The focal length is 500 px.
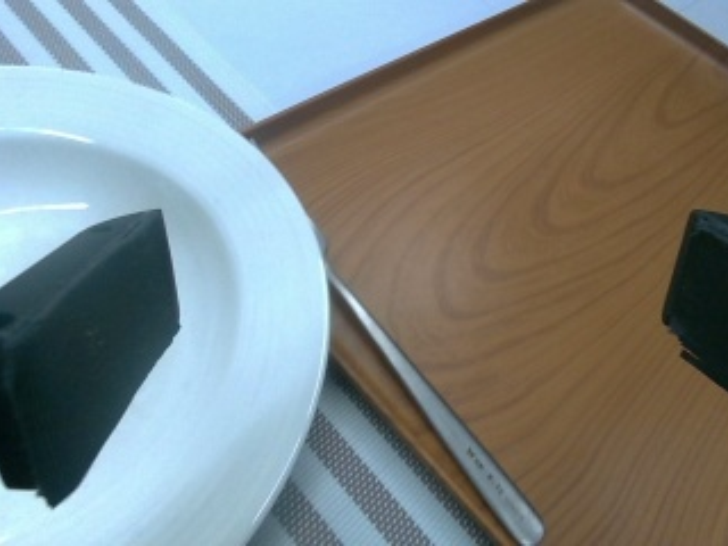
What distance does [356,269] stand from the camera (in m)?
0.214

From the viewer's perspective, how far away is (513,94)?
290 millimetres

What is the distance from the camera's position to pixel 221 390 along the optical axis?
0.157 metres

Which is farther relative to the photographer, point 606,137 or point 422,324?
point 606,137

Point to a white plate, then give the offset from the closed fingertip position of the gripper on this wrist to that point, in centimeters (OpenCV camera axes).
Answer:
[44,146], offset (-13.4, -4.4, 9.0)

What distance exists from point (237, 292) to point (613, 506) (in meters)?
0.159

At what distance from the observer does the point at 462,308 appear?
0.211m

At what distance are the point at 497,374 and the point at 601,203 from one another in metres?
0.122

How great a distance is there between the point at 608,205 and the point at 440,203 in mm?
95

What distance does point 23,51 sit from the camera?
261 mm

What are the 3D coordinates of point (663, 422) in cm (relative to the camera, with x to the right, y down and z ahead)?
(12.5, 6.2, 19.9)

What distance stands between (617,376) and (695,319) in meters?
0.143

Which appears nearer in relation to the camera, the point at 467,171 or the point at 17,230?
the point at 17,230

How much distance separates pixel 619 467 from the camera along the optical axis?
187mm

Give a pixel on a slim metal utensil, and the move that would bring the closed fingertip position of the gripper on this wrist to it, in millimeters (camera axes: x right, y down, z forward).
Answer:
[431, 415], offset (15, 57, 74)

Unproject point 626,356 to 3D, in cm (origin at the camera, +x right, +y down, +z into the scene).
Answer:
(11.6, 3.7, 21.2)

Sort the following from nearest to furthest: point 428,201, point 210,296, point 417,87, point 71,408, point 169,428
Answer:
point 71,408 < point 169,428 < point 210,296 < point 428,201 < point 417,87

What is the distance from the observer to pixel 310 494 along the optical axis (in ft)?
0.553

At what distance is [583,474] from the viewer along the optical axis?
0.183 meters

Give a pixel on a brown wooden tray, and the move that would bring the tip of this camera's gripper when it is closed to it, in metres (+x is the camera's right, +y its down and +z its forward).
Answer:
[544, 205], offset (0.083, -0.030, 0.142)
